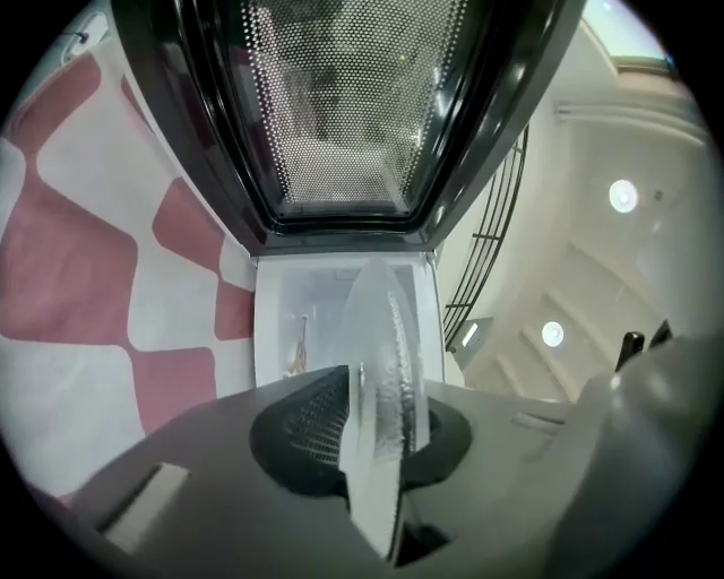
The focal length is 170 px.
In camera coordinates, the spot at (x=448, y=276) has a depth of 2.609 m.
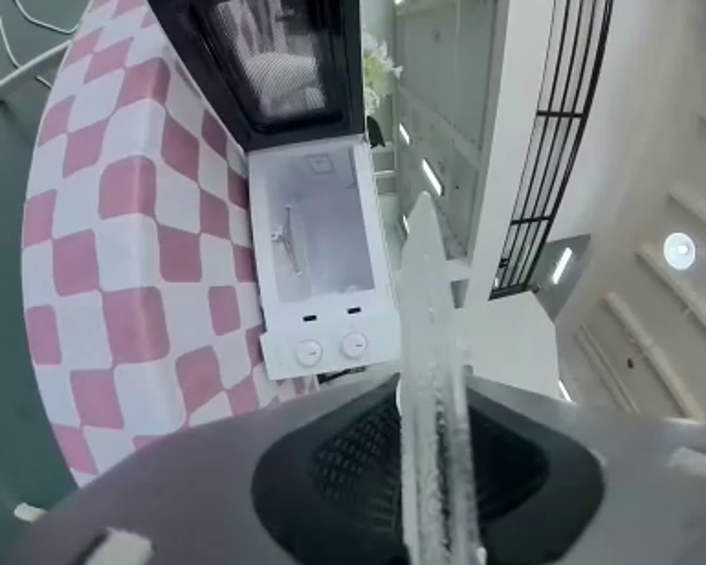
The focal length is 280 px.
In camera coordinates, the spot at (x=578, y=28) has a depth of 1.384 m.
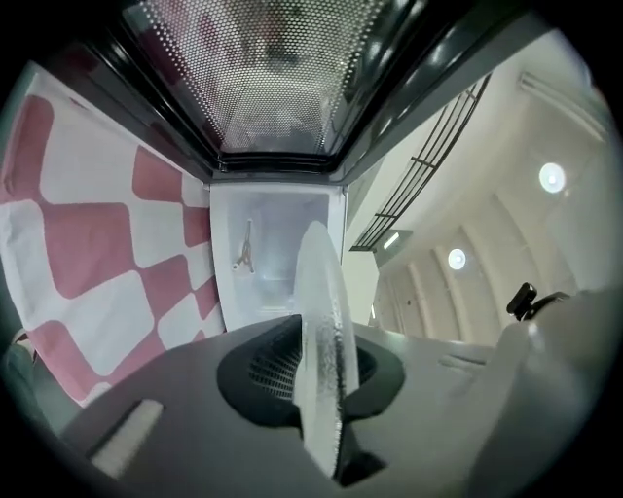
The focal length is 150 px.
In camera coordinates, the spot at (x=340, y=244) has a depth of 0.264 m.
